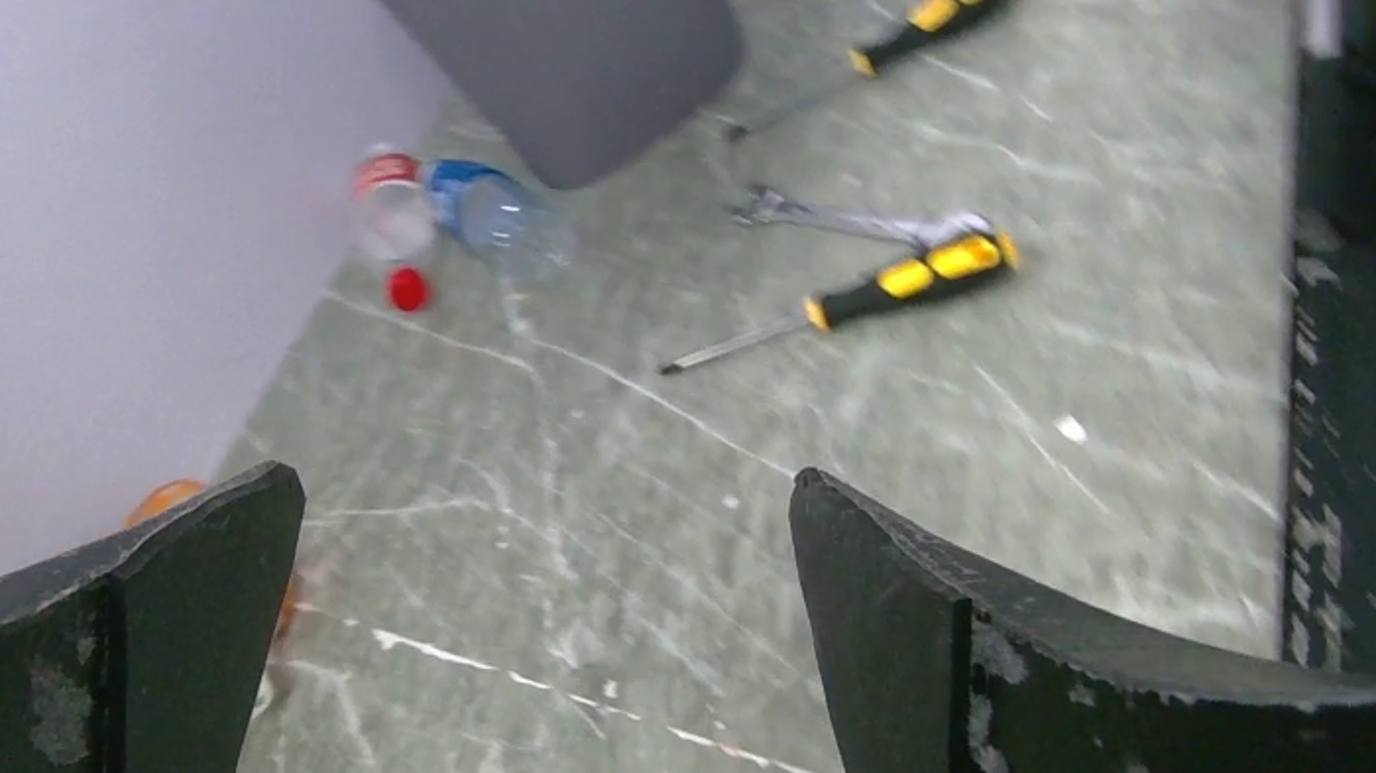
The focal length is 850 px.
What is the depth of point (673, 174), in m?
0.62
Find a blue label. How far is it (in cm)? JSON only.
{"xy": [455, 172], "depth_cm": 66.5}
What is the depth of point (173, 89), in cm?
69.4
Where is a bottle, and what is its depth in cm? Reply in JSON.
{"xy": [496, 215], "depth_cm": 65.4}
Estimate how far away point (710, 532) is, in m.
0.44
